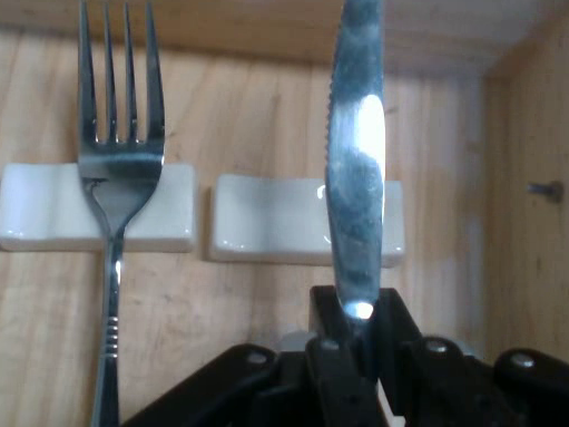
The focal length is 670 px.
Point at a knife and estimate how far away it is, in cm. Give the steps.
Location: (356, 113)
Opposite edges: (327, 135), (384, 137)
Span in the image = √((384 − 327)² + (137 − 135)²) = 57 px
True span ≈ 1.4 cm
Distance = focal length × true span ÷ span in the image = 670 × 1.4 ÷ 57 = 16.5 cm
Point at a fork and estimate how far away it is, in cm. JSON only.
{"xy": [120, 171], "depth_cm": 25.0}
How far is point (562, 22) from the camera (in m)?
0.244
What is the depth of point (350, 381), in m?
0.120
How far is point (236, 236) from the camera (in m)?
0.257
